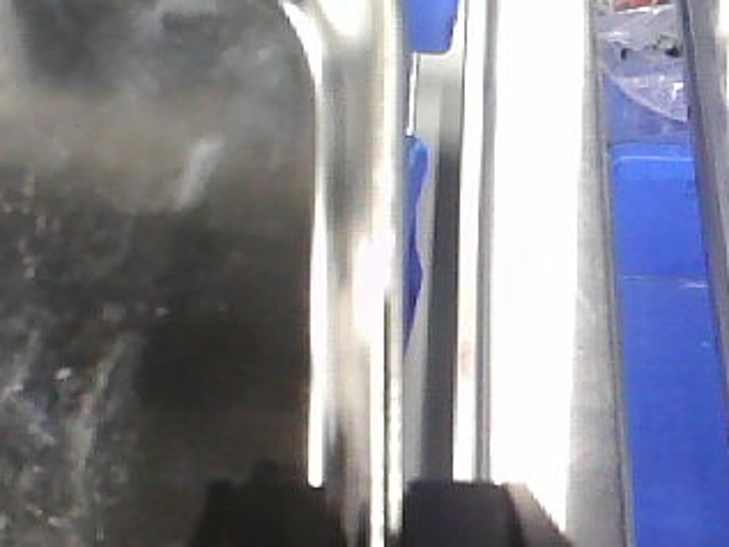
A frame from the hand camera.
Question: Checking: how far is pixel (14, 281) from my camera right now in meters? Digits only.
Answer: 0.184

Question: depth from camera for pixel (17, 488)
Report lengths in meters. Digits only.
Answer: 0.176

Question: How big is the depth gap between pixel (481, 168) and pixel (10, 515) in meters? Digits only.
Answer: 0.190

